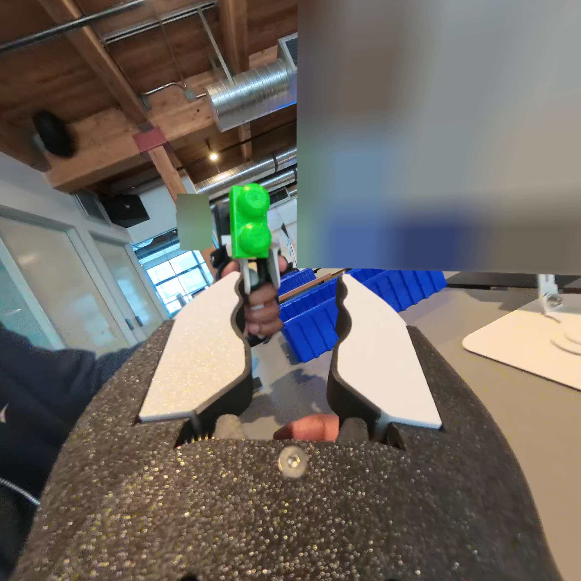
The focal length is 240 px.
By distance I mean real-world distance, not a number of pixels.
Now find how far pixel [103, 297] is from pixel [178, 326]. 3.50 m
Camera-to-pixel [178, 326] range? 0.09 m
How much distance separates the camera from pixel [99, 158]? 2.81 m
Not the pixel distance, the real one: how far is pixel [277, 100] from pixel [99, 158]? 2.13 m
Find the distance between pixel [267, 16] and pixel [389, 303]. 3.65 m
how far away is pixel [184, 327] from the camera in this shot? 0.09 m
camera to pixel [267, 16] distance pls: 2.61 m
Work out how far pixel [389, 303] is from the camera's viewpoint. 0.54 m
